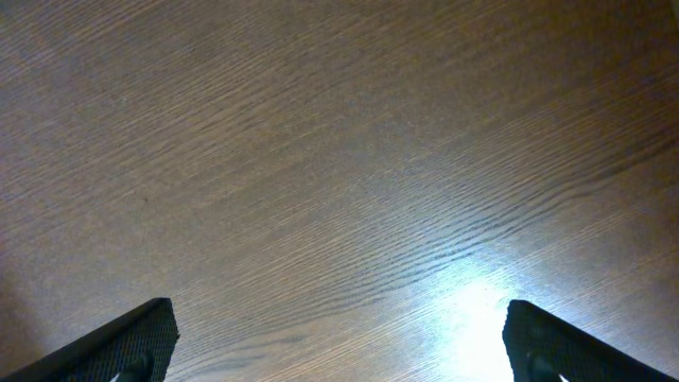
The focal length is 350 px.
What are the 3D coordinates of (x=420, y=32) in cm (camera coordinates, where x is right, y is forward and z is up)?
(6.2, 25.2, 11.6)

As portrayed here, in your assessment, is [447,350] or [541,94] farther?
[447,350]

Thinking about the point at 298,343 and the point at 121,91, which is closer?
the point at 121,91

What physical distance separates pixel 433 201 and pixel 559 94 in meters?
0.128

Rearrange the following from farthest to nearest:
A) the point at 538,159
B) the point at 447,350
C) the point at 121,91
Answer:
the point at 447,350, the point at 538,159, the point at 121,91

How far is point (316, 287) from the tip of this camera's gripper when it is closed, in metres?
0.192

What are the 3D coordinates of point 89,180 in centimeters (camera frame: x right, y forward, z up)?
(-18.5, 25.5, 0.7)

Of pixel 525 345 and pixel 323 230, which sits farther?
pixel 323 230

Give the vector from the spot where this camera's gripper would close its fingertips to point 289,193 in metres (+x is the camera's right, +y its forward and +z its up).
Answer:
(-0.036, 0.171, 0.032)

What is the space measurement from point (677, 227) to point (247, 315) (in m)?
0.370

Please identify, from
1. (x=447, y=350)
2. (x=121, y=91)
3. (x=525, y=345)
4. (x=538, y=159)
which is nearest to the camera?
(x=525, y=345)

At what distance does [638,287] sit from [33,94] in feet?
1.664

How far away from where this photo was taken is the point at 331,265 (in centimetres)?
27.8

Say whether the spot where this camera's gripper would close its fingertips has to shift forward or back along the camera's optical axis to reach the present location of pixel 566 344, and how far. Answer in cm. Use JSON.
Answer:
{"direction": "back", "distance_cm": 2.5}

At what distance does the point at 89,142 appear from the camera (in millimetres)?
251

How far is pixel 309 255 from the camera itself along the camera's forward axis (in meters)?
0.275

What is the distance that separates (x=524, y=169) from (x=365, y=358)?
8.07 inches

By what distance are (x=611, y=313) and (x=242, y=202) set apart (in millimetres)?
333

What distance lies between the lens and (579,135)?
27.2 cm

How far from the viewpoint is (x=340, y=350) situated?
291mm

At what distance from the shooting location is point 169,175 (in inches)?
10.17

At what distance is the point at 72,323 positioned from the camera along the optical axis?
0.273 meters

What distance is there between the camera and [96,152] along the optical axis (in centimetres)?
25.2

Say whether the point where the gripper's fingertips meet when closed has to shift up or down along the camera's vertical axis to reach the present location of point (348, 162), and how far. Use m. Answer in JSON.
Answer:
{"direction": "up", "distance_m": 0.055}

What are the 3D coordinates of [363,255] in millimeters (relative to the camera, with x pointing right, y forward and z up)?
(22, 278, -53)

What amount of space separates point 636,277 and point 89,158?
1.499ft

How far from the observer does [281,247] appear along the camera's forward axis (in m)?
0.273
